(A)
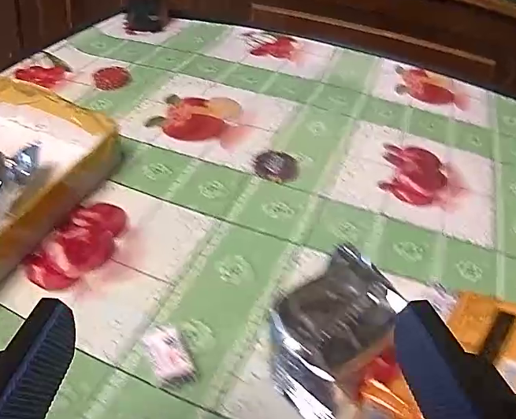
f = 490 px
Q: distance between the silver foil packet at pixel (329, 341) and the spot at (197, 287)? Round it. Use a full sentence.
The silver foil packet at pixel (329, 341) and the spot at (197, 287) are 9 cm apart.
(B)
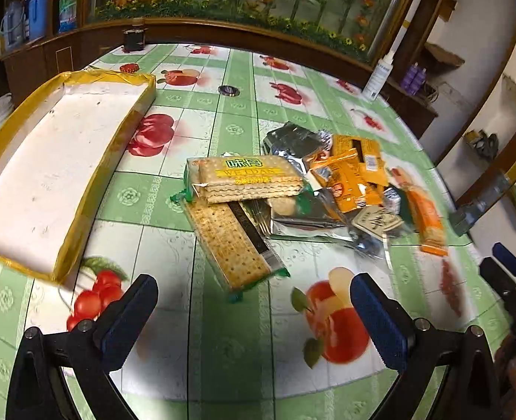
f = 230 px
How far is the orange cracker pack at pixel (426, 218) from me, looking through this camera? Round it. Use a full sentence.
Along the camera's viewing axis, the orange cracker pack at pixel (426, 218) is 26 cm out.
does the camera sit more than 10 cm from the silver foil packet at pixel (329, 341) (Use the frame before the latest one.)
yes
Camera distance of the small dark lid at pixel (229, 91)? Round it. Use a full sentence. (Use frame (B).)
Relative to the camera, the small dark lid at pixel (229, 91) sits at a depth of 35 cm.
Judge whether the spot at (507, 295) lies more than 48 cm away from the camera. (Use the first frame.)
no
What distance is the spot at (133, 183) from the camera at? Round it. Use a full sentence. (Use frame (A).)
The spot at (133, 183) sits 36 cm from the camera.
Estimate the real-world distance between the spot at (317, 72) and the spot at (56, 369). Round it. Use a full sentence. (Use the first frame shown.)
The Euclidean distance from the spot at (317, 72) to the spot at (56, 369) measures 50 cm.
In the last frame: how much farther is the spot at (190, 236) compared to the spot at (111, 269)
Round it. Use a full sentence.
Taking the spot at (111, 269) as the reference, the spot at (190, 236) is farther away by 4 cm.
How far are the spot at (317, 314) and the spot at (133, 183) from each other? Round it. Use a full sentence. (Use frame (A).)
As the crow flies, the spot at (317, 314) to the spot at (133, 183) is 18 cm.
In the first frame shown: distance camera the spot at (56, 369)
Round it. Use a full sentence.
Seen from the camera, the spot at (56, 369) lies at a depth of 10 cm.
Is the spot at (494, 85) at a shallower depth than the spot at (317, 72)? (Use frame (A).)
no
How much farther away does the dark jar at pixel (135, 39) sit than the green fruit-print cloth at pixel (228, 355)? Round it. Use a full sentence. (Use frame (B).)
The front-to-back separation from the green fruit-print cloth at pixel (228, 355) back to the dark jar at pixel (135, 39) is 25 cm.
